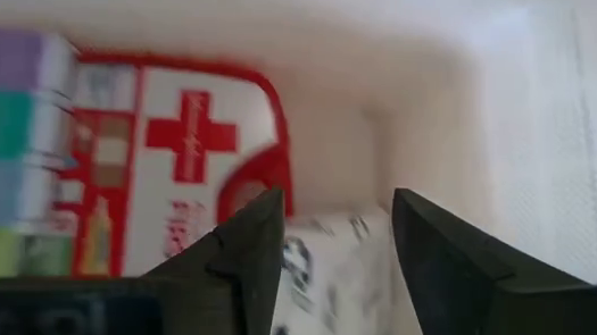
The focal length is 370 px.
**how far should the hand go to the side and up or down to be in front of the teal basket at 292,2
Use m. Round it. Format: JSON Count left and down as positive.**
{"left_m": null, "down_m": null}

